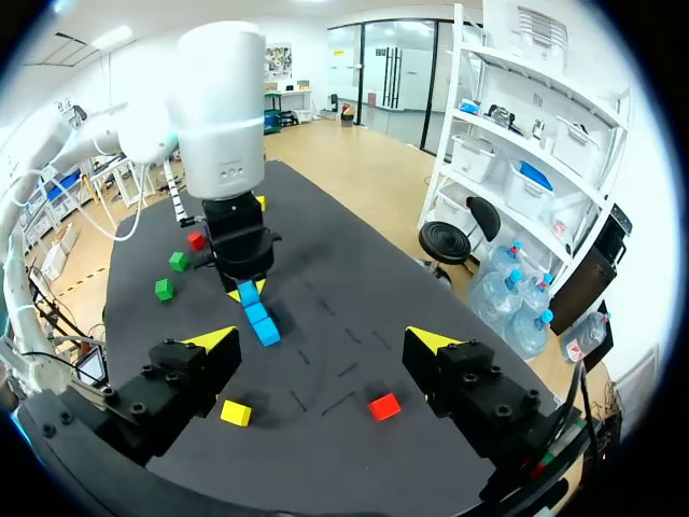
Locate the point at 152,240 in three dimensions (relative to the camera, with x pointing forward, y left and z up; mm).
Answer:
(492, 496, 29)

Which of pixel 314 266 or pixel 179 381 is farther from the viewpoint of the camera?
pixel 314 266

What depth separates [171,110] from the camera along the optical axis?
14.7 centimetres

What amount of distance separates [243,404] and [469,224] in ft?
4.891

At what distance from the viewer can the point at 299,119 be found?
3.789 metres

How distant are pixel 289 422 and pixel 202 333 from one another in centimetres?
20.9

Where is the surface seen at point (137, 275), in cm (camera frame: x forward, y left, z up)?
(40.7, 47.3, -5.9)

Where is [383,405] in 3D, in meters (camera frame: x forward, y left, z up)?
(0.240, -0.069, -0.200)

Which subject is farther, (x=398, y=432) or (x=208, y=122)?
(x=398, y=432)

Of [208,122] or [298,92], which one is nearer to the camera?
[208,122]

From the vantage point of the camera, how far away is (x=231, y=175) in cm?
20.0

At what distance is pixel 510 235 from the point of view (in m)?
1.196

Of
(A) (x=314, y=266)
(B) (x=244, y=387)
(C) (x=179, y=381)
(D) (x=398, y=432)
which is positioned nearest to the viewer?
(C) (x=179, y=381)

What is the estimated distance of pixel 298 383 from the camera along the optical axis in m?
0.288

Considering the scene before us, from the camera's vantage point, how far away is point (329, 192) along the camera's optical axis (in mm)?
2066

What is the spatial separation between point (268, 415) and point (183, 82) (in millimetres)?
397

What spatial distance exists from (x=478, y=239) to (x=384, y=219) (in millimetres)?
772

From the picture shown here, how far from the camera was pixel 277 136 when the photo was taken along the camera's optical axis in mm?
3347

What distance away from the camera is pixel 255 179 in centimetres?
22.5

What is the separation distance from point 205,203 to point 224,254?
0.225ft

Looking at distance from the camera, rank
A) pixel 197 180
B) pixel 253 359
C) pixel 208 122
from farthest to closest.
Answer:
pixel 253 359
pixel 197 180
pixel 208 122

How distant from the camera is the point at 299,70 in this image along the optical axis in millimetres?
3193

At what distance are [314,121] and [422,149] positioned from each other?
7.301 feet
